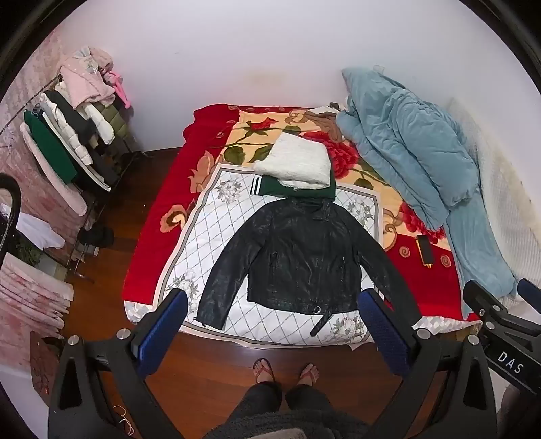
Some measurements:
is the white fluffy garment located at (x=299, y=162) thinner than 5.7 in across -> nope
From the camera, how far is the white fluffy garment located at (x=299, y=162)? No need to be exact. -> ~80 cm
